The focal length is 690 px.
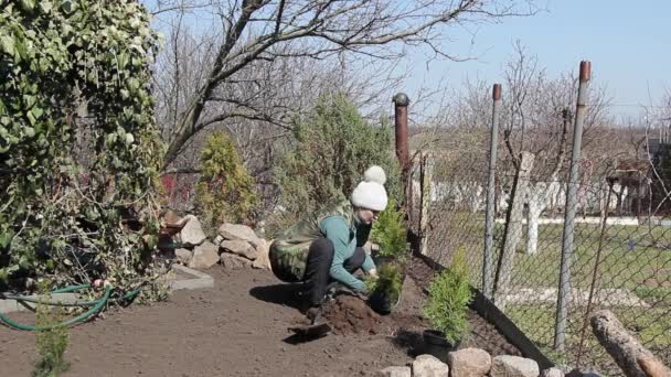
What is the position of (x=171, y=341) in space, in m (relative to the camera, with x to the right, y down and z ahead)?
(-1.08, 1.01, 4.58)

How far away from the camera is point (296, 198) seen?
318 inches

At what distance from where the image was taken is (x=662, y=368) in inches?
115

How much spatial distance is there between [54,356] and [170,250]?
2.96 metres

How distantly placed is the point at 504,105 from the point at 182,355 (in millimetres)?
13439

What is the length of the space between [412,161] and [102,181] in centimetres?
358

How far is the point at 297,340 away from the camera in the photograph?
460 cm

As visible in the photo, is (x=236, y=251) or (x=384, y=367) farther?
(x=236, y=251)

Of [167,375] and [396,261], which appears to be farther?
[396,261]

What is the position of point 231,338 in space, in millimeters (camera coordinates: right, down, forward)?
(-705, 1018, 4688)

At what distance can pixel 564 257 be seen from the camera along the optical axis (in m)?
4.09

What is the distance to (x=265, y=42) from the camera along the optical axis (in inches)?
378

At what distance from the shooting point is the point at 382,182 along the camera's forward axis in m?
5.68

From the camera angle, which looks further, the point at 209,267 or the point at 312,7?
the point at 312,7

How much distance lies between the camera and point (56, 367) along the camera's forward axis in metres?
3.26

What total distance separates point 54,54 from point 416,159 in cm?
426

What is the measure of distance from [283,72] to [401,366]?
8999 millimetres

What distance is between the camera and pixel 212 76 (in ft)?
32.5

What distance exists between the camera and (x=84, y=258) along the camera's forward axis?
5668 mm

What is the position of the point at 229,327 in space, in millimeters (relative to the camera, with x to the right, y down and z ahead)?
(-763, 1001, 4973)

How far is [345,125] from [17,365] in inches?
184

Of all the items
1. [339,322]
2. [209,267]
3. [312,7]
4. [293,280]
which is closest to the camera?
[339,322]

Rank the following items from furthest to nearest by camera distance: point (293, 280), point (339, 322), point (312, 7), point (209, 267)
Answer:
point (312, 7), point (209, 267), point (293, 280), point (339, 322)
